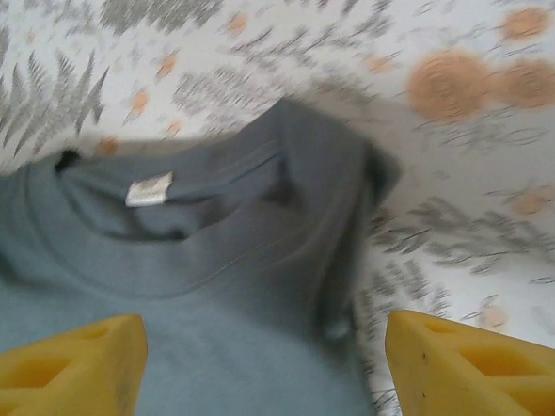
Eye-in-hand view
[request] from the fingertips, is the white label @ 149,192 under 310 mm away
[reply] Yes
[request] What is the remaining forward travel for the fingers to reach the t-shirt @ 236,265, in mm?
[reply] Roughly 55 mm.
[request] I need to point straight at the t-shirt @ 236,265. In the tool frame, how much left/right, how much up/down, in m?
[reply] To line the gripper up with the t-shirt @ 236,265 in its own frame, it should move 0.011 m to the left and 0.021 m down.
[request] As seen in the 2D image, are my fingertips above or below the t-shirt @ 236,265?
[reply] The fingertips appear below the t-shirt @ 236,265 in the 2D image.
